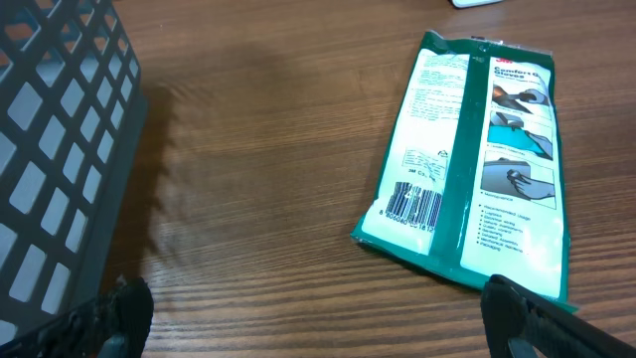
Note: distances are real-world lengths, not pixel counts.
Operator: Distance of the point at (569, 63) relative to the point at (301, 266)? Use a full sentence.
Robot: The real-world distance between the point at (301, 266) and the point at (569, 63) is approximately 356mm.
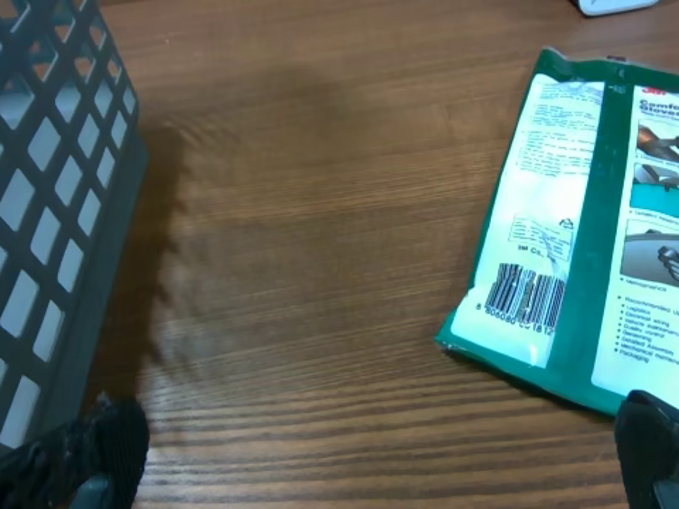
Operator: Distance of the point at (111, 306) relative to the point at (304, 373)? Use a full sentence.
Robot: The real-world distance between the point at (304, 373) and the point at (111, 306) is approximately 132mm.
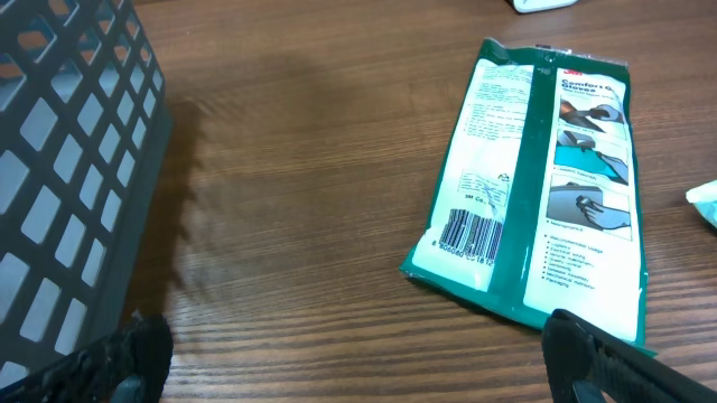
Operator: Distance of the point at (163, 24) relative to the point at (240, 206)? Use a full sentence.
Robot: The real-world distance between the point at (240, 206) and the point at (163, 24) is approximately 365mm.
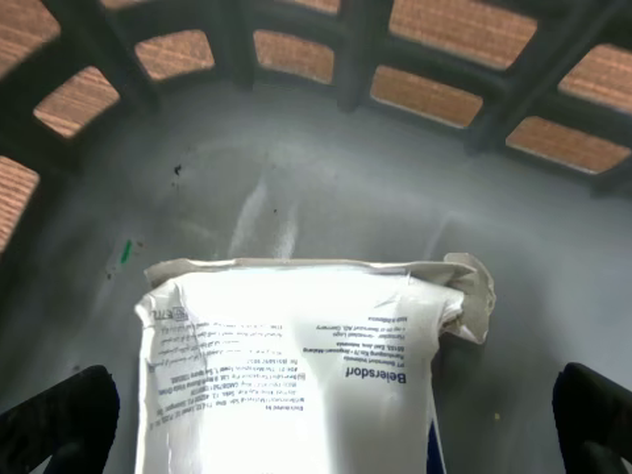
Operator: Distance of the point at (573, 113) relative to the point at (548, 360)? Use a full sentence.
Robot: The real-world distance between the point at (548, 360) and the point at (573, 113) is approximately 66mm.
